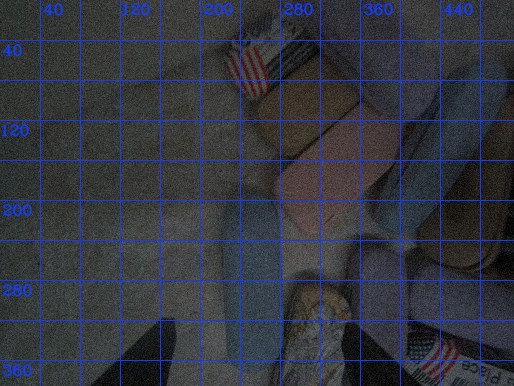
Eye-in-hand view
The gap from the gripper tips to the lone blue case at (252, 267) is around 111mm.
